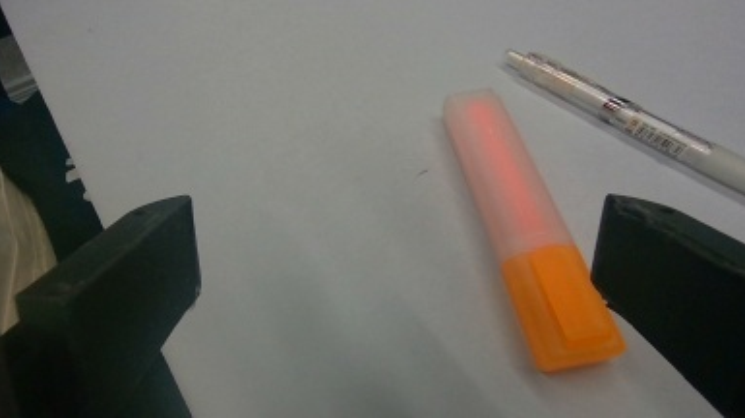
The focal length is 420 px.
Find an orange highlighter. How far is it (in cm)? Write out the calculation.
Pixel: (531, 225)
Edge pixels: (479, 91), (584, 366)
Span in pixels = sqrt((584 - 479)**2 + (366 - 91)**2) = 294 px
True span ~ 11.5 cm
Depth = focal length * true span / span in pixels = 420 * 11.5 / 294 = 16.4 cm
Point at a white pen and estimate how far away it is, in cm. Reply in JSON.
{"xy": [647, 128], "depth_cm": 18.0}
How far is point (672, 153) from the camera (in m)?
0.177
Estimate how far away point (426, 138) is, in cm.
19.2
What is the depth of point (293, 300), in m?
0.154
